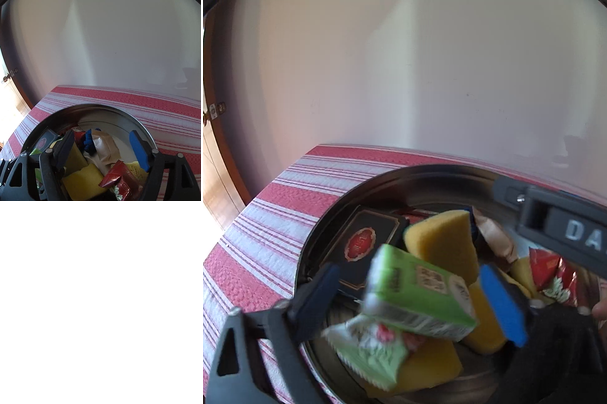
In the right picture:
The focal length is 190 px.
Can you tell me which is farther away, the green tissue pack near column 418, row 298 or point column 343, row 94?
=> Point column 343, row 94.
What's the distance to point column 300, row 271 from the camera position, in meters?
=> 0.125 m.
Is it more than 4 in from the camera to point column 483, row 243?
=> Yes.
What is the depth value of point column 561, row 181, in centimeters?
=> 35.1 cm.
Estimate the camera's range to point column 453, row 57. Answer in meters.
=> 0.276 m.
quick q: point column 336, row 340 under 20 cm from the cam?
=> Yes.
